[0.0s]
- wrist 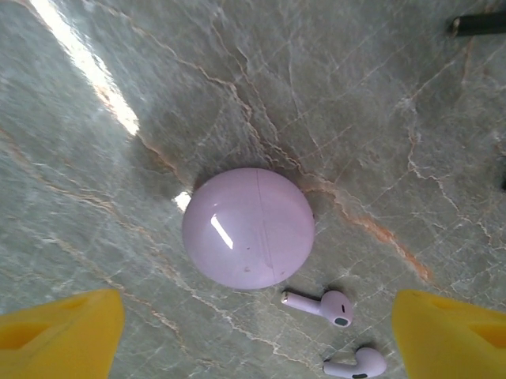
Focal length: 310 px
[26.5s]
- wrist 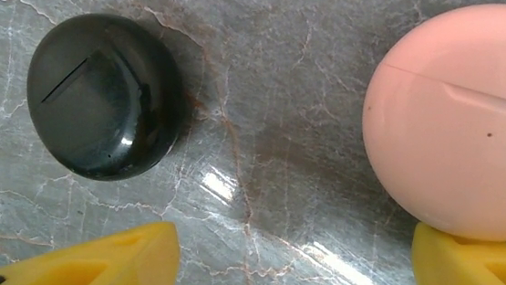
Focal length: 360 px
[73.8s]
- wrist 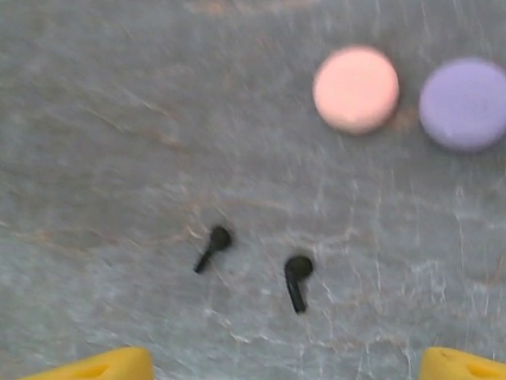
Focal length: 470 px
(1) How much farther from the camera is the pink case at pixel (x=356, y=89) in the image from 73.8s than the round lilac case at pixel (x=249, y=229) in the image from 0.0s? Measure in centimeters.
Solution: 15.8
